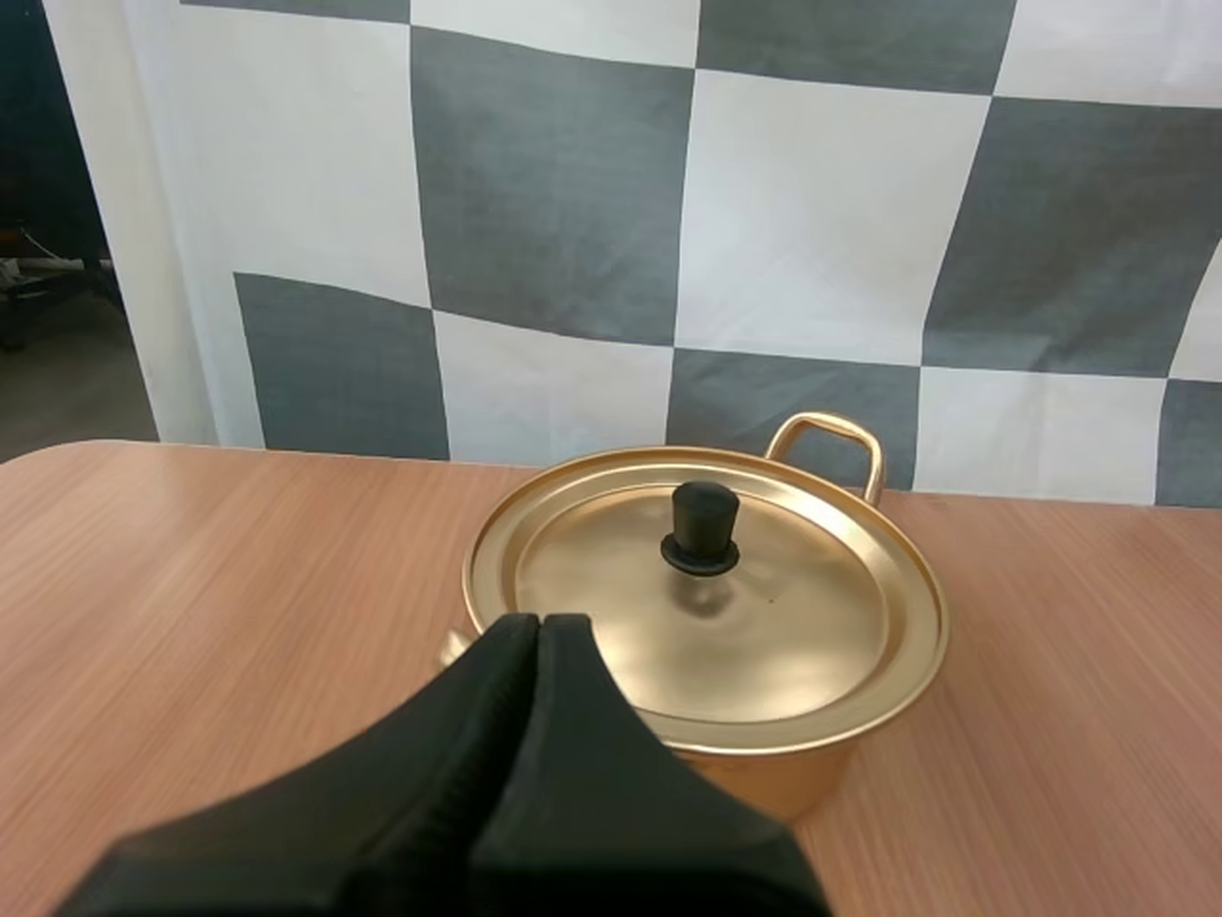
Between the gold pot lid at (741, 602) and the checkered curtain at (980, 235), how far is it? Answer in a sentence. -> A string stretched from the checkered curtain at (980, 235) to the gold pot lid at (741, 602) would measure 298 mm.
